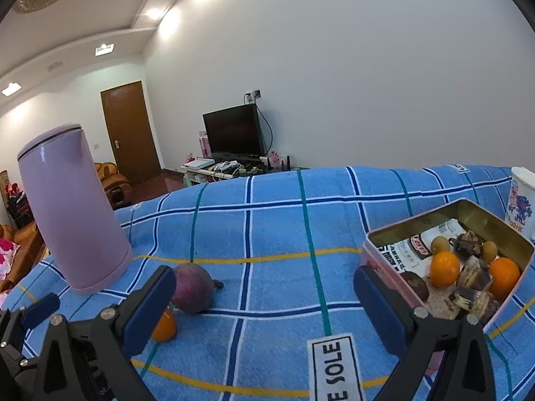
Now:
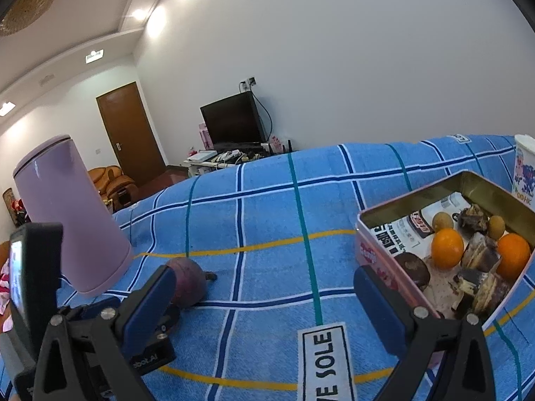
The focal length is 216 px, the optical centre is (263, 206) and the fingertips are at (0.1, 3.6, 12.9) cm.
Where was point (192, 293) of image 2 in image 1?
[201, 300]
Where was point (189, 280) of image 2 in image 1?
[199, 286]
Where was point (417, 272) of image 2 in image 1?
[418, 288]
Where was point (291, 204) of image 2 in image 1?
[298, 219]
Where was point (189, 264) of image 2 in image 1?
[198, 270]
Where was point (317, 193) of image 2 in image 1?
[324, 211]
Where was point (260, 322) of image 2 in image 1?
[269, 332]
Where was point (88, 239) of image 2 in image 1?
[88, 234]
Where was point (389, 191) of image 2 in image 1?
[391, 215]
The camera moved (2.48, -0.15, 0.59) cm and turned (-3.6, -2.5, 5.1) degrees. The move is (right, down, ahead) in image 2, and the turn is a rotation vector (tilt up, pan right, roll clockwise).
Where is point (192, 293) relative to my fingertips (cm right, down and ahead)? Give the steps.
Same point in image 1: (201, 300)
Lens distortion: too large to triangulate
Depth by eye: about 18.4 cm
Right of the camera: about -6.7 cm
Down from the camera: about 8.2 cm
From the fingertips = (right, down, depth) - fingertips = (-6.7, 8.2, 18.4) - (0.1, 3.6, 12.9) = (-6.8, 4.6, 5.5) cm
If I closed now, would that point be between the fingertips? no
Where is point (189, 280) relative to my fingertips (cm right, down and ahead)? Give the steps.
Same point in image 1: (199, 286)
Lens distortion: too large to triangulate
Depth by eye: about 18.4 cm
Right of the camera: about -6.9 cm
Down from the camera: about 6.9 cm
From the fingertips = (right, down, depth) - fingertips = (-6.9, 6.9, 18.4) - (0.1, 3.6, 12.9) = (-7.0, 3.3, 5.5) cm
If I closed now, would that point be between the fingertips? no
